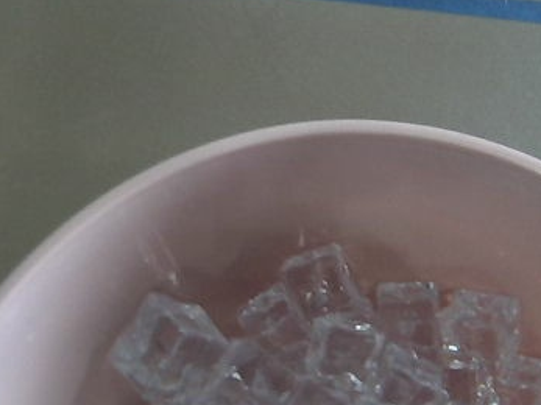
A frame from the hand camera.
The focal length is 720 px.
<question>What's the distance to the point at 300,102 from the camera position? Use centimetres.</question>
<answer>27.5 cm</answer>
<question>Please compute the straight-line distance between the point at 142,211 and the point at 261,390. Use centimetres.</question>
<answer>6.9 cm</answer>
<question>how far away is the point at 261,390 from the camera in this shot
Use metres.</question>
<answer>0.208 m</answer>
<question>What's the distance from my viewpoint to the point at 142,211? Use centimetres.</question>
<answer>17.2 cm</answer>
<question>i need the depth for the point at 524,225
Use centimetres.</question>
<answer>19.0 cm</answer>
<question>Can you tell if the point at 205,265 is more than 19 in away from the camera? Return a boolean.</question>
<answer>False</answer>
